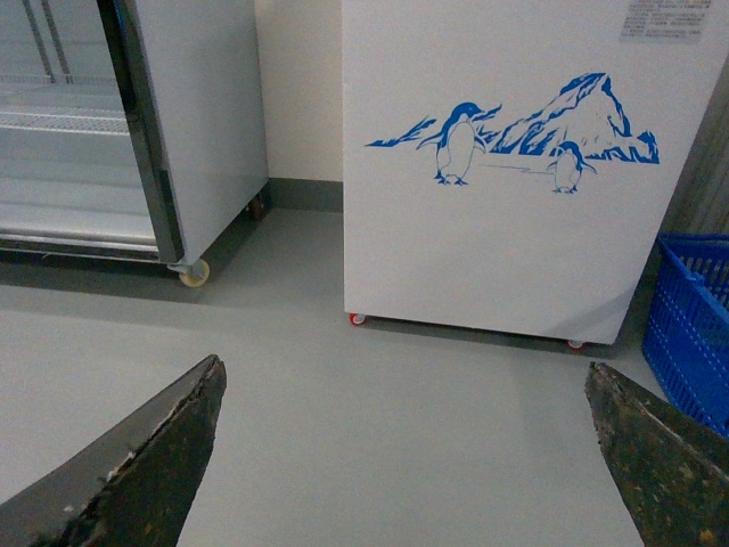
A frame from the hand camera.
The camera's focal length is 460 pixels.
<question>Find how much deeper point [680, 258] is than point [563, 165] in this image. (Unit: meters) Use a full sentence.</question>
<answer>The distance from the camera to point [680, 258] minus the distance to point [563, 165] comes out to 0.172 meters.</answer>
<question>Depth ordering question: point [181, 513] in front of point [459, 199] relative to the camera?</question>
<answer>Yes.</answer>
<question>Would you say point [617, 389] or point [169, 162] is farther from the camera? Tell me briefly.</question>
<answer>For point [617, 389] versus point [169, 162], the deeper object is point [169, 162].</answer>
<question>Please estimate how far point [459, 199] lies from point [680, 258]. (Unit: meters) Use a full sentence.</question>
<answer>The direct distance between point [459, 199] and point [680, 258] works out to 0.451 meters.</answer>
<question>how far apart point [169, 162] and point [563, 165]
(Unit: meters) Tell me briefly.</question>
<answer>Between point [169, 162] and point [563, 165], the distance is 0.651 meters.</answer>
